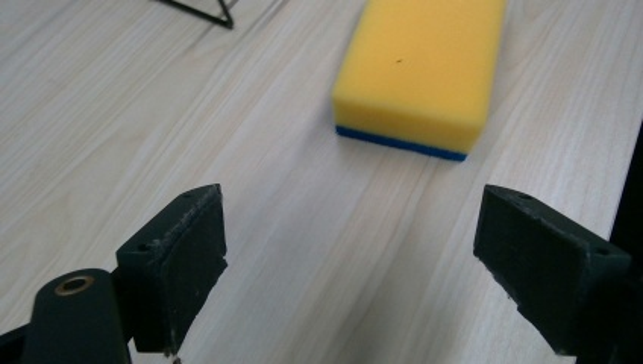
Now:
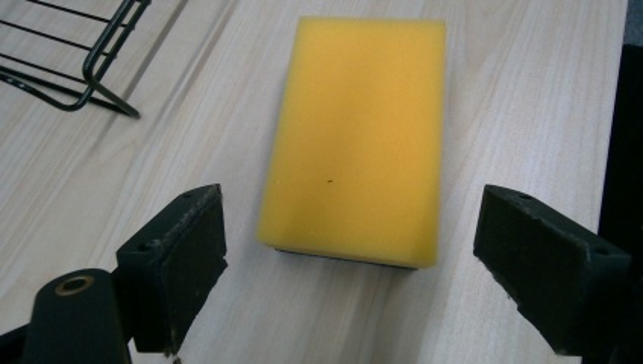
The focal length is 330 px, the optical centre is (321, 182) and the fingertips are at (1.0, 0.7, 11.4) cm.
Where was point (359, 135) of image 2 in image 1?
[428, 33]
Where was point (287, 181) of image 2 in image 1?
[362, 58]
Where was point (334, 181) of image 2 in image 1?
[402, 61]
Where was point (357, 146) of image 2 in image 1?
[424, 40]
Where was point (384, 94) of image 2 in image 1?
[453, 7]
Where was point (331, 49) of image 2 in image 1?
out of view
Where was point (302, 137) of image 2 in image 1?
[379, 29]
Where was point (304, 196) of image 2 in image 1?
[375, 70]
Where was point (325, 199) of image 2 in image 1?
[393, 75]
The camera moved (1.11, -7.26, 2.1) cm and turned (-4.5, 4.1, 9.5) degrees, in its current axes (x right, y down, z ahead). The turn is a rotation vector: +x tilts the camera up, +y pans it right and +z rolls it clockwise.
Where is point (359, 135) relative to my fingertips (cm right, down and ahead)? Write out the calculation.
In image 1: (428, 33)
Lens distortion: small
Corrected for the turn = (428, 33) rotated by (4.5, -4.1, -9.5) degrees = (378, -11)
Disparity in y = -11 - 135 = -146 px
Pixels from centre = -11 - 182 = -193 px
Depth = (focal length * move down - pixels from centre * move ahead) / disparity = (330 * (-7.26) - (-193) * 2.1) / (-146) = (-2395.8 - (-405.3)) / (-146) = -1990.5 / (-146) = 13.6 cm
Right of the camera = (x - centre x) * depth / focal length = (359 - 321) * 13.6 / 330 = 1.6 cm
Down from the camera = (y - centre y) * depth / focal length = (135 - 182) * 13.6 / 330 = -1.9 cm
Offset = (right, down, depth) - fingertips = (1.6, -1.9, 13.6) - (1.0, 0.7, 11.4) = (0.6, -2.6, 2.2) cm
Between the fingers? no
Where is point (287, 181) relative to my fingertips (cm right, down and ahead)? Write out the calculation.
In image 1: (362, 58)
Lens distortion: small
Corrected for the turn = (362, 58) rotated by (4.5, -4.1, -9.5) degrees = (315, 25)
Disparity in y = 25 - 181 = -156 px
Pixels from centre = 25 - 182 = -157 px
Depth = (focal length * move down - pixels from centre * move ahead) / disparity = (330 * (-7.26) - (-157) * 2.1) / (-156) = (-2395.8 - (-329.7)) / (-156) = -2066.1 / (-156) = 13.2 cm
Right of the camera = (x - centre x) * depth / focal length = (287 - 321) * 13.2 / 330 = -1.4 cm
Down from the camera = (y - centre y) * depth / focal length = (181 - 182) * 13.2 / 330 = 0.0 cm
Offset = (right, down, depth) - fingertips = (-1.4, 0.0, 13.2) - (1.0, 0.7, 11.4) = (-2.4, -0.7, 1.8) cm
Between the fingers? no
